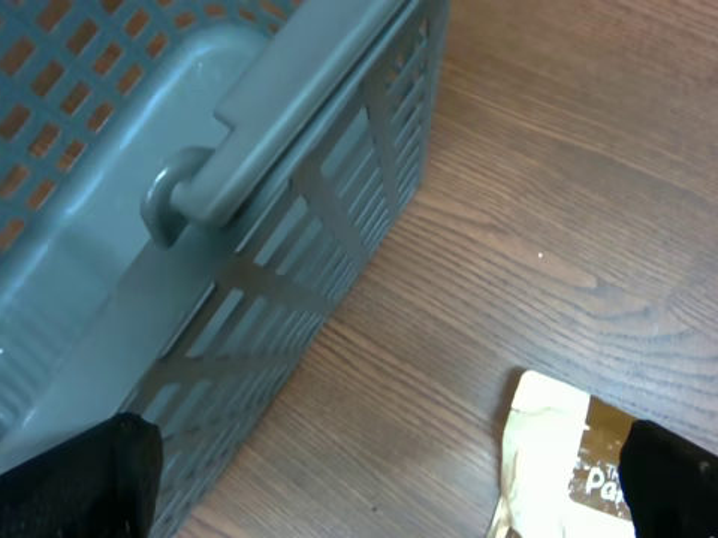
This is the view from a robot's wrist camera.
Query: Need depth of pixel x=118, y=389 from the camera. (Unit: m) Reply in plain English.
Result: Relative to the camera, pixel x=118, y=389 sits at a depth of 0.116 m.
Query: How far off is pixel x=17, y=78 from whoever took this picture? (Unit: m) Reply in plain English.
Result: The camera sees pixel x=17, y=78 at a depth of 0.313 m.
Query: What's the distance to pixel x=275, y=96 from the camera position? (Unit: m) Reply in plain English.
Result: Along the camera's viewing axis, pixel x=275, y=96 is 0.113 m out.
Query: What's the camera's distance to pixel x=649, y=73? (Unit: m) Reply in plain English.
Result: The distance between the lens and pixel x=649, y=73 is 0.363 m.
Query: Camera-to-pixel x=12, y=383 range? (Unit: m) Reply in plain English.
Result: Seen from the camera, pixel x=12, y=383 lies at a depth of 0.377 m.
